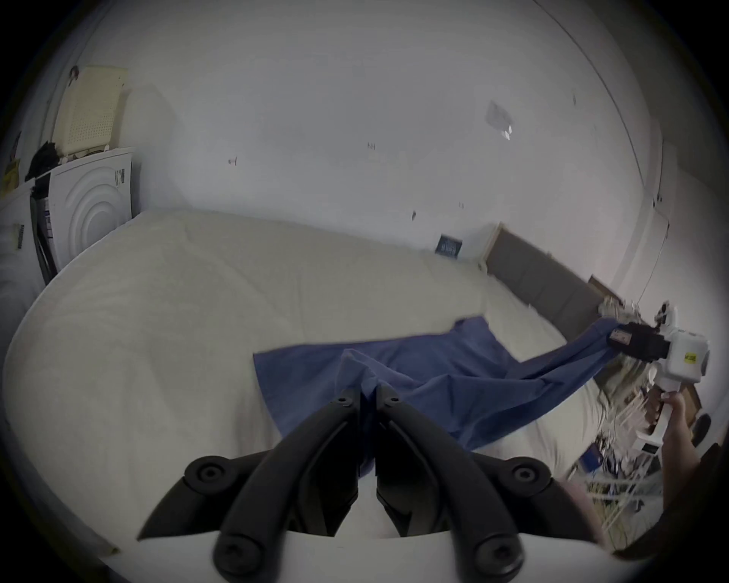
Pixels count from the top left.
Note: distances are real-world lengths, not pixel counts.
Query: How far from point 228,220 is point 250,176? Roughly is fine.
Result: 27 centimeters
Query: How far from point 430,174 is point 521,184? Roughly is fine.
Result: 73 centimeters
Query: How far from point 381,226 is point 251,264? Roughly is fine.
Result: 78 centimeters
